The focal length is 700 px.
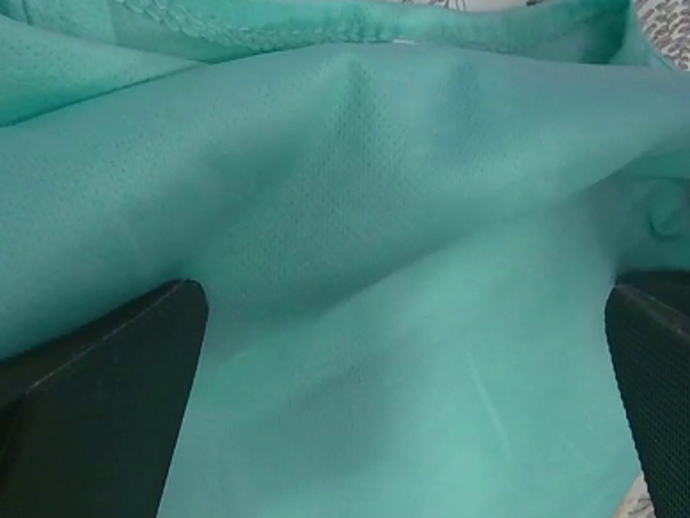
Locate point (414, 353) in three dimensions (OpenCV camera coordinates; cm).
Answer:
(1.9, 2.6, 19.5)

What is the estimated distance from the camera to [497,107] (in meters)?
0.17

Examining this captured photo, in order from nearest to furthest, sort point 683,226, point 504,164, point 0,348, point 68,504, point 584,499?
point 68,504 < point 0,348 < point 504,164 < point 683,226 < point 584,499

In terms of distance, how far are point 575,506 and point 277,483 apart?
13.6cm

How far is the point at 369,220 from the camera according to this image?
15.8 cm

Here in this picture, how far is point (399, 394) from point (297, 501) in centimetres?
3.9

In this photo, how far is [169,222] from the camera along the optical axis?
0.14 meters

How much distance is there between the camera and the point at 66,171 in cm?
12.4

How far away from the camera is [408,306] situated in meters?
0.19

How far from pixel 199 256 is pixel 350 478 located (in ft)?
0.28

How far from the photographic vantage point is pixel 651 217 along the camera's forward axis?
233mm

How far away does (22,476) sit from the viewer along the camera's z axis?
3.43 inches

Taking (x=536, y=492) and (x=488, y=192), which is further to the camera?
(x=536, y=492)

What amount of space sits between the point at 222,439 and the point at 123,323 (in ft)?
0.20

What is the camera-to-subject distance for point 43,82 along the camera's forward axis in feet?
0.42

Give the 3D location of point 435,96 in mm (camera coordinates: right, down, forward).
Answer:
(21, -38, 160)

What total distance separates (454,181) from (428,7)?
5.5cm

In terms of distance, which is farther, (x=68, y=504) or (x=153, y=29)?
(x=153, y=29)

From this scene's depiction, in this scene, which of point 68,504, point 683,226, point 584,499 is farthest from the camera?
point 584,499

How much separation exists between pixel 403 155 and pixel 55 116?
0.07 meters

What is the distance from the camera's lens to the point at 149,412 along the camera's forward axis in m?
0.13

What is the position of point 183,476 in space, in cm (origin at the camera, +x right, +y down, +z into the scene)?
(-3.7, 5.0, 16.7)

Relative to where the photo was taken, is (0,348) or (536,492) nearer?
(0,348)
